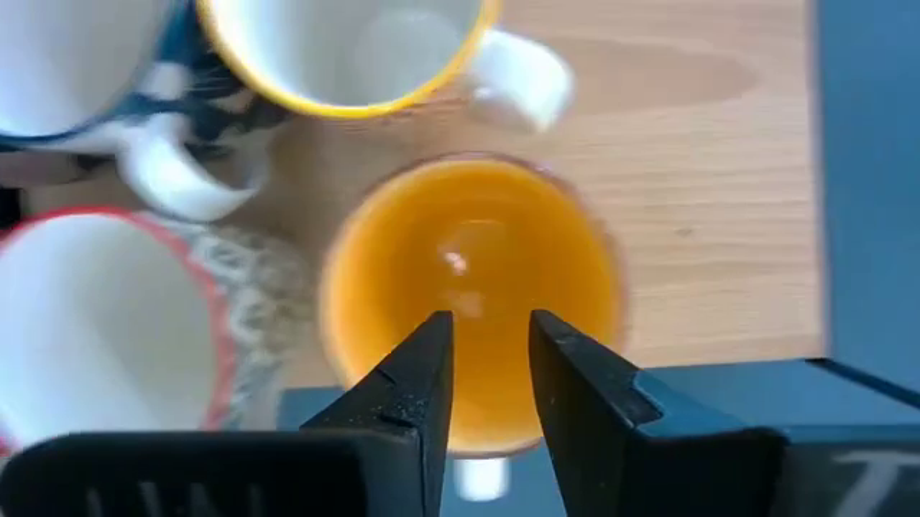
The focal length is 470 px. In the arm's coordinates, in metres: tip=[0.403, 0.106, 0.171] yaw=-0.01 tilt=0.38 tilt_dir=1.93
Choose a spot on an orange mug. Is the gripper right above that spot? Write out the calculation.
Orange mug: pixel (475, 287)
Where the gripper would land: (517, 294)
Gap right in the picture: about -0.016 m
Gap up in the picture: about 0.007 m
Picture right, in the arm's axes = (cos(yaw), sin(yaw)) = (cos(-0.01), sin(-0.01)) = (1.000, -0.010)
Picture up, in the arm's axes = (-sin(yaw), cos(yaw)) = (0.010, 1.000)
Move = gap right * picture right + gap up * picture up = -0.016 * (1.000, -0.010) + 0.007 * (0.010, 1.000) = (-0.016, 0.007) m
New position = tip + move = (0.403, 0.106) + (-0.016, 0.007) = (0.387, 0.113) m
Length of the move = sqrt((-0.016)^2 + 0.007^2) = 0.017 m
Lined up (within 0.02 m)? 0.017 < 0.02, so yes
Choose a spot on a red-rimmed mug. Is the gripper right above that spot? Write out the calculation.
Red-rimmed mug: pixel (92, 323)
Where the gripper would land: (517, 294)
Gap right in the picture: about -0.135 m
Gap up in the picture: about -0.003 m
Picture right, in the arm's axes = (cos(yaw), sin(yaw)) = (cos(-0.01), sin(-0.01)) = (1.000, -0.010)
Picture up, in the arm's axes = (-sin(yaw), cos(yaw)) = (0.010, 1.000)
Move = gap right * picture right + gap up * picture up = -0.135 * (1.000, -0.010) + (-0.003) * (0.010, 1.000) = (-0.135, -0.002) m
New position = tip + move = (0.403, 0.106) + (-0.135, -0.002) = (0.268, 0.104) m
Length of the move = sqrt((-0.135)^2 + (-0.002)^2) = 0.135 m
Lined up (within 0.02 m)? 0.135 >= 0.02, so no
